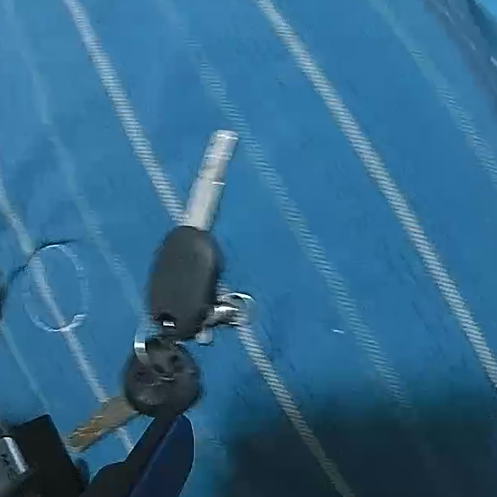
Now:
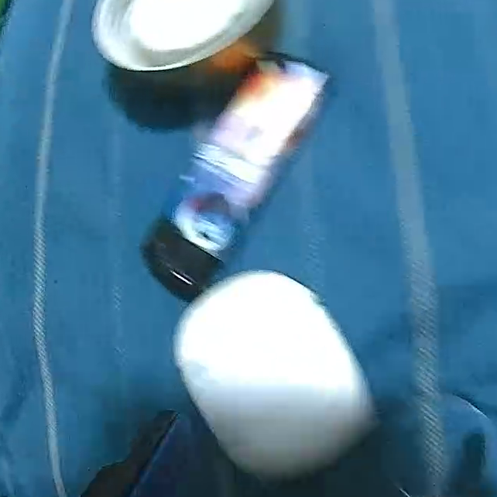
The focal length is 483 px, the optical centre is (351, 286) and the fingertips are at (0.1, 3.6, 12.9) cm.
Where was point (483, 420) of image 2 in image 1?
[65, 251]
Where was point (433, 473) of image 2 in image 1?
[53, 303]
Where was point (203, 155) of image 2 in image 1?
out of view
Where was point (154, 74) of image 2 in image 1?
out of view
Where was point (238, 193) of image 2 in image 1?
out of view
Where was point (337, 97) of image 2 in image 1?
out of view
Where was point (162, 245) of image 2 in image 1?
out of view
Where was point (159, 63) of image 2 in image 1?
out of view
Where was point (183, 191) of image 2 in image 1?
out of view
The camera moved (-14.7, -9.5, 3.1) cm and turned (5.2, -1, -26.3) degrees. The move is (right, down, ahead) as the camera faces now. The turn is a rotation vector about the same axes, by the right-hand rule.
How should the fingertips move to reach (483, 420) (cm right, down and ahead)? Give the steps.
Same point in image 1: (65, 251)
Lens distortion: too large to triangulate
Depth ≈ 15.1 cm
Right of the camera ≈ 4.4 cm
Down from the camera ≈ 4.4 cm
Offset = (right, down, depth) − fingertips = (4.4, 4.4, 15.1) − (0.1, 3.6, 12.9) = (4.3, 0.8, 2.2) cm
Between the fingers? no
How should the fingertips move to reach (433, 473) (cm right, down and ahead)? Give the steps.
Same point in image 1: (53, 303)
Lens distortion: too large to triangulate
Depth ≈ 15.1 cm
Right of the camera ≈ 2.7 cm
Down from the camera ≈ 6.2 cm
Offset = (right, down, depth) − fingertips = (2.7, 6.2, 15.1) − (0.1, 3.6, 12.9) = (2.6, 2.6, 2.2) cm
Between the fingers? no
